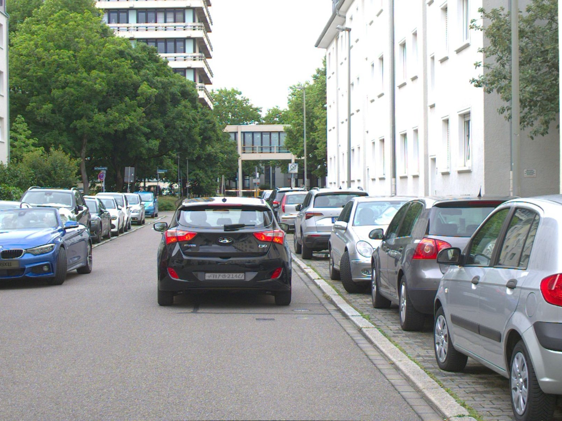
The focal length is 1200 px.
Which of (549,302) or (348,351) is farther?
(348,351)

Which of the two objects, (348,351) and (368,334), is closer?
(348,351)

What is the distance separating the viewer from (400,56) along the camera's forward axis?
141ft

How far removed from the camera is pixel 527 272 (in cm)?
844

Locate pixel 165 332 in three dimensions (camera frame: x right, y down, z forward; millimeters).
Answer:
(-1262, 1320, 13097)

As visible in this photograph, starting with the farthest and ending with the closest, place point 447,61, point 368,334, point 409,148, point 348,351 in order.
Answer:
1. point 409,148
2. point 447,61
3. point 368,334
4. point 348,351

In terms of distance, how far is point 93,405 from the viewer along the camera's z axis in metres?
8.59

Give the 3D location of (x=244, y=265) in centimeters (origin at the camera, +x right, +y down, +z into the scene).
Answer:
(-46, 68, 1510)

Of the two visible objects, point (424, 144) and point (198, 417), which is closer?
point (198, 417)

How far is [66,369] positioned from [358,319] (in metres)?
5.16

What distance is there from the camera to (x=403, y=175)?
42957 millimetres

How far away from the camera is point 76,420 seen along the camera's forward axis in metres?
8.02

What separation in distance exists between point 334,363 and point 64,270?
33.7 feet

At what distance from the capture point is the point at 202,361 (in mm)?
10932

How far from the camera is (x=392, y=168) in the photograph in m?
46.2

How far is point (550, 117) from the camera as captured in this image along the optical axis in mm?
28091

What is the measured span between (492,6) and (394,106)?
1619 cm

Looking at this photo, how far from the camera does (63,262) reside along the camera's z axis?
66.1 ft

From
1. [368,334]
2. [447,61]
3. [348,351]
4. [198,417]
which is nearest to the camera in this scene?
[198,417]

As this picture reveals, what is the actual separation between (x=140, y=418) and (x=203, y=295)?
24.7 ft

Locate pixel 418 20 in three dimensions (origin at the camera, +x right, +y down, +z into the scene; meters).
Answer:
(4.52, -6.19, 39.58)

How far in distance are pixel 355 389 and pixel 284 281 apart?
5851 millimetres

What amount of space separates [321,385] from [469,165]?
2239cm
